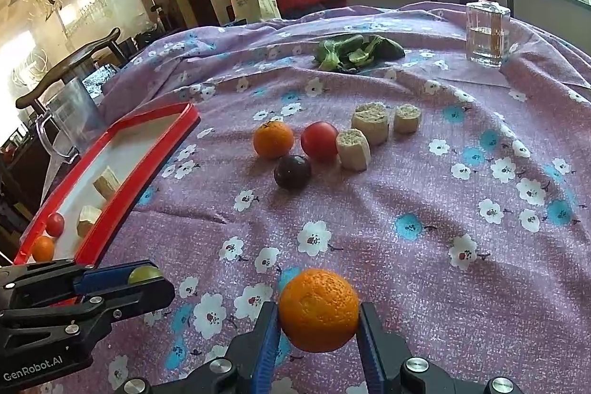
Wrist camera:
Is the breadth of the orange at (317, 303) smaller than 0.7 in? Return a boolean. False
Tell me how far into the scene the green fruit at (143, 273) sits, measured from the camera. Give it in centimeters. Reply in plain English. The range from the camera to the green fruit at (143, 273) is 15.6 cm.
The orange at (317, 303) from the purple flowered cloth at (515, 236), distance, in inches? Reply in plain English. The estimated distance from the purple flowered cloth at (515, 236) to the orange at (317, 303) is 5.5 in.
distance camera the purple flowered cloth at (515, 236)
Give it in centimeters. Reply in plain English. Seen from the camera, the purple flowered cloth at (515, 236) lies at a depth of 15.8 cm.
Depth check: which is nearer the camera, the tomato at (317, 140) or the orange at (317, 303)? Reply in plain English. Of the tomato at (317, 140) and the orange at (317, 303), the camera is closer to the orange.
